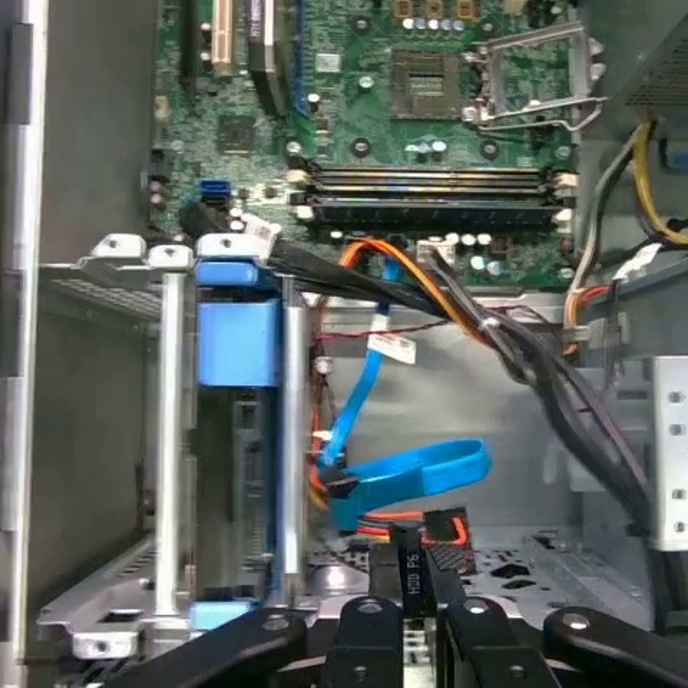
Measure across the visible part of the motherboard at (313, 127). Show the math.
Actual span: about 24.3 cm
Endpoints: (155, 117), (574, 146)
Apparent span = sqrt((574 - 155)^2 + (146 - 117)^2) = 420 px
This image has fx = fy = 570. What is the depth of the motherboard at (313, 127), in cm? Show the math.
Depth = focal length * actual span / apparent span = 570 * 24.3 / 420 = 33.0 cm
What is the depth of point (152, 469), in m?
0.32
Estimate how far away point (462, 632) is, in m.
0.10
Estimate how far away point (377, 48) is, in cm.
33.3
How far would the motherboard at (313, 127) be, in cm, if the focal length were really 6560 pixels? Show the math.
Depth = focal length * actual span / apparent span = 6560 * 24.3 / 420 = 379.5 cm
